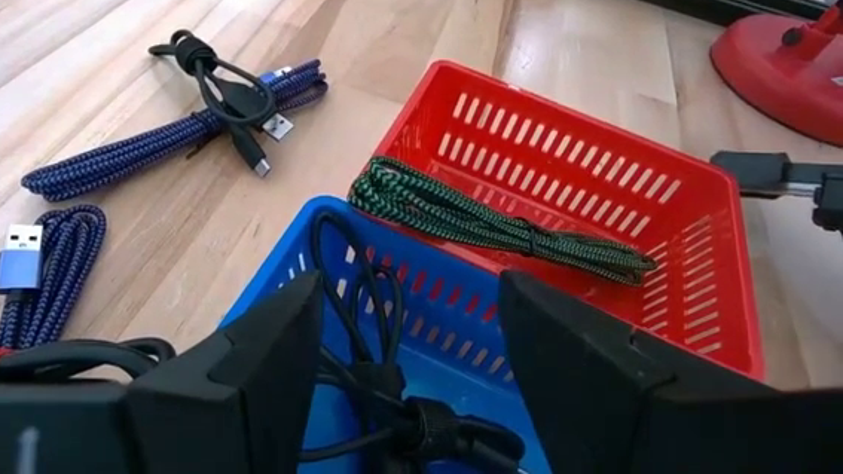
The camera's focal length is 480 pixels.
is the red basket @ (556, 168) more right than the gripper fingers
Write 1 for yes and 0 for no. -> 1
is the blue basket @ (458, 372) more right than the gripper fingers
Write 1 for yes and 0 for no. -> 1
Compute the distance along the gripper's forward axis from the finger tips to the red basket @ (556, 168). -> The axial distance from the jaws to the red basket @ (556, 168) is 14.7cm.
How far ahead of the fingertips, in the direction they point, is the blue basket @ (458, 372)? -> The gripper's remaining advance to be level with the blue basket @ (458, 372) is 7.2cm.
